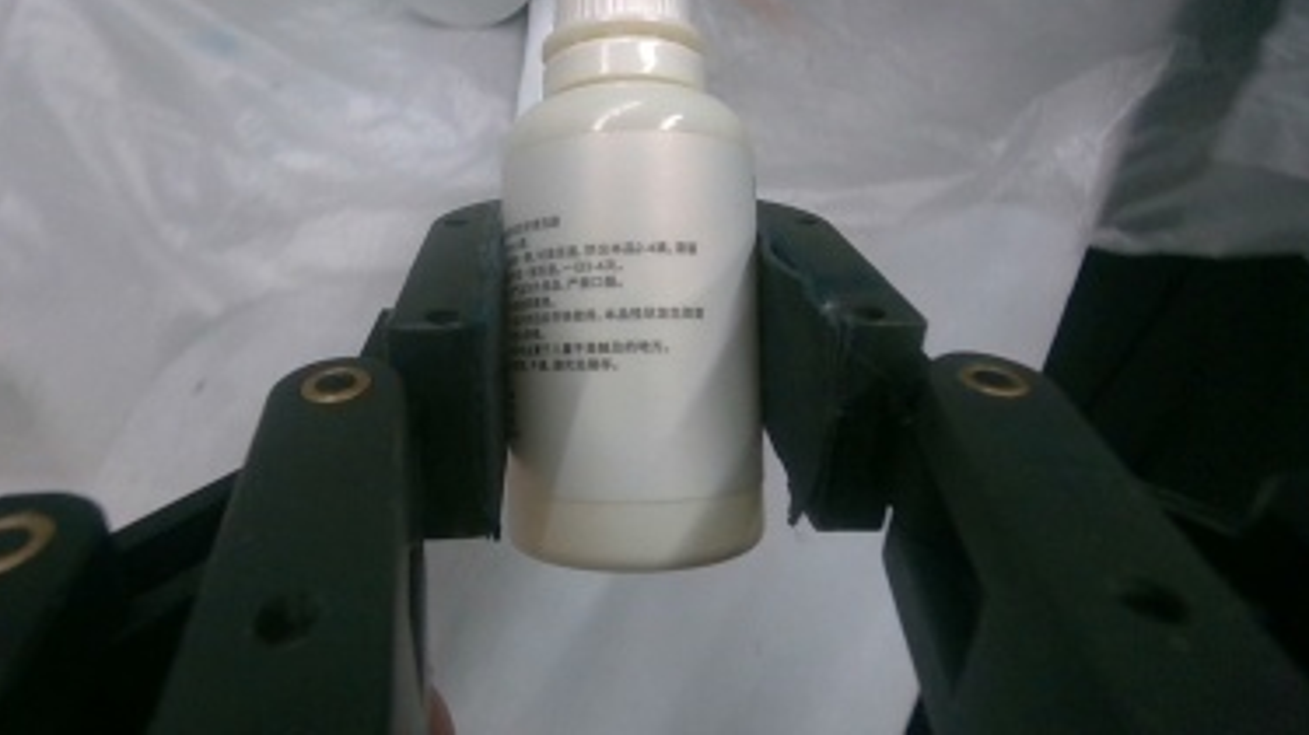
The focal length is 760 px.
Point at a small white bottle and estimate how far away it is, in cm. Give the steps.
Location: (628, 176)
Edges: (505, 234), (754, 231)
Span in the image = sqrt((754 - 505)^2 + (234 - 231)^2) = 249 px
True span ≈ 3.4 cm
Distance from the camera = focal length * true span / span in the image = 760 * 3.4 / 249 = 10.4 cm
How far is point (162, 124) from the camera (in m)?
0.19
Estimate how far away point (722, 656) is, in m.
0.15
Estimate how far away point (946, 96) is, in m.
0.22
